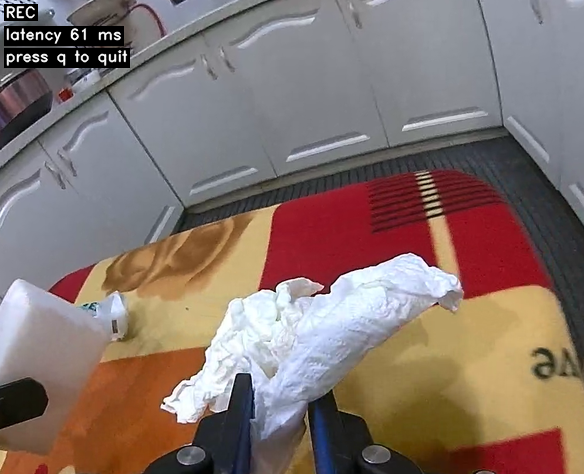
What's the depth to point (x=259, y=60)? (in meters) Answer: 1.146
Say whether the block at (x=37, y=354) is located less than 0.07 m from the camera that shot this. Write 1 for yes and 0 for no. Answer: 0
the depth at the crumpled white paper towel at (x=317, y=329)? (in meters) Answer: 0.097
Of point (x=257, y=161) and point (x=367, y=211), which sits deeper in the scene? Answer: point (x=257, y=161)
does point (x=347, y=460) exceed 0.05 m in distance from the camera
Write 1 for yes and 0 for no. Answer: 1
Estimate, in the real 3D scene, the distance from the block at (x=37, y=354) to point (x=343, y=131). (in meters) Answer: 1.295
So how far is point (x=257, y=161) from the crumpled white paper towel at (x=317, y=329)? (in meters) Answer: 1.368
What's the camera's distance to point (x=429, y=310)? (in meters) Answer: 0.189
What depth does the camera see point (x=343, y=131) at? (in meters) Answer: 1.304
